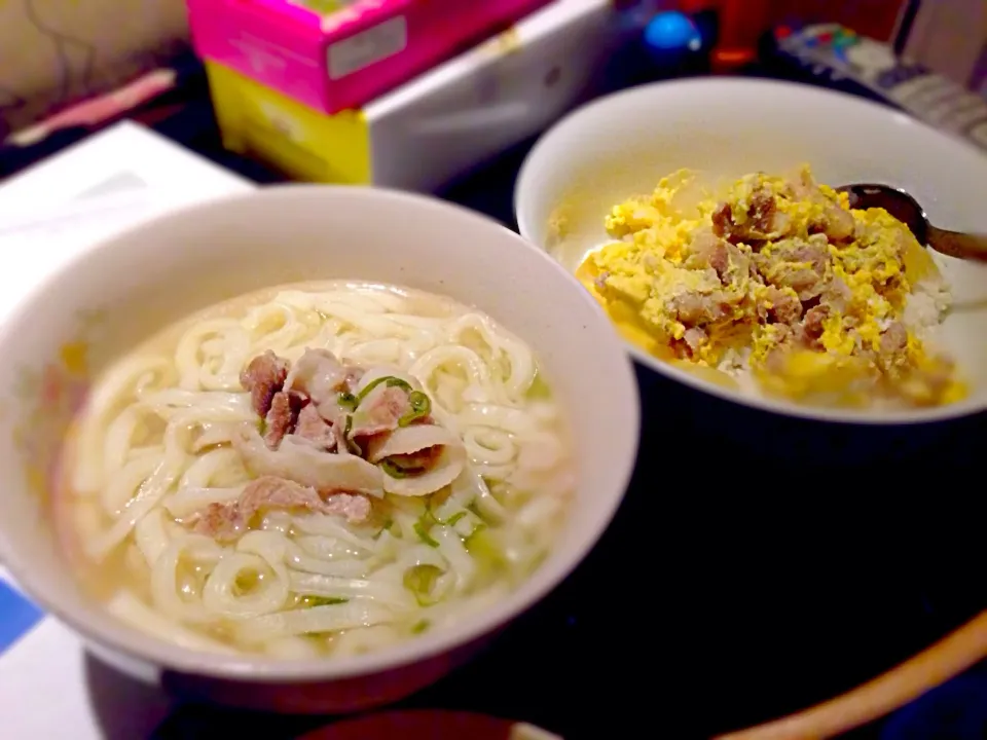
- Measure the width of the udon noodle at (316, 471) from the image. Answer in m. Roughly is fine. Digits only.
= 0.16
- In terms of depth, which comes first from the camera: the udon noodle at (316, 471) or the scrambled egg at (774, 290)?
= udon noodle
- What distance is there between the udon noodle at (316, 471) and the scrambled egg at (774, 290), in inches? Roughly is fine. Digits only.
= 8
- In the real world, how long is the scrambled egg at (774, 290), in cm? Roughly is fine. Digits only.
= 15
